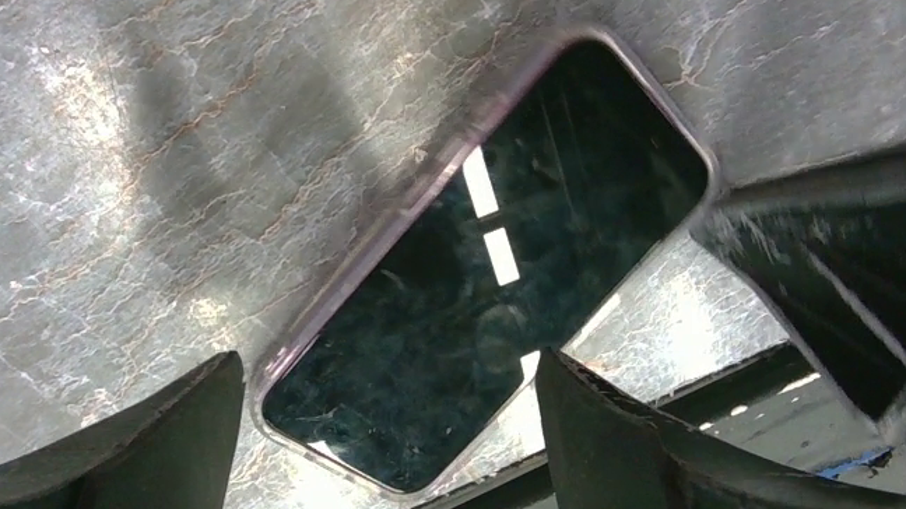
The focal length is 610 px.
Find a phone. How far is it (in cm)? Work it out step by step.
Location: (583, 178)
Endpoints: (309, 450), (660, 89)
Apparent size = sqrt((660 - 309)^2 + (450 - 89)^2) = 504 px
Real size: about 15.6 cm
Distance = focal length * real size / apparent size = 610 * 15.6 / 504 = 18.9 cm
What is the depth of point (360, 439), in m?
0.201
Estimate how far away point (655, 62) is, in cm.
17.4
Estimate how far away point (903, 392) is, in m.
0.137
